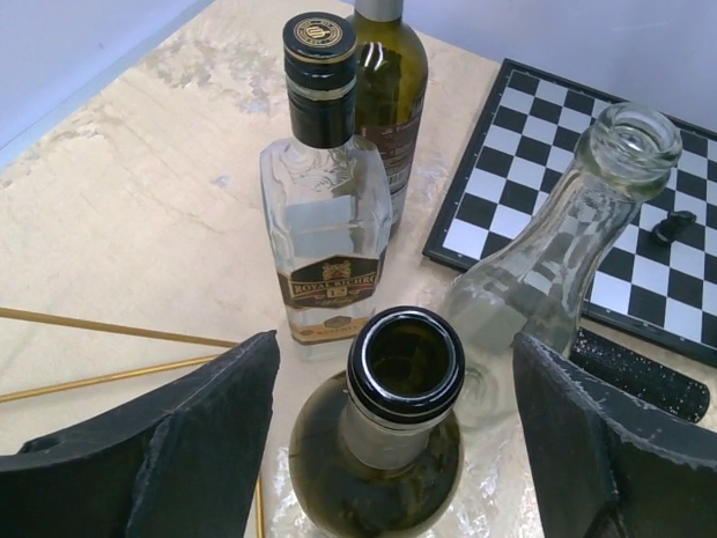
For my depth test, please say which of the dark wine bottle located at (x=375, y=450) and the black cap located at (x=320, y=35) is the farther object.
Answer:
the black cap
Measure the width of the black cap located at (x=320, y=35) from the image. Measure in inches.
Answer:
1.0 inches
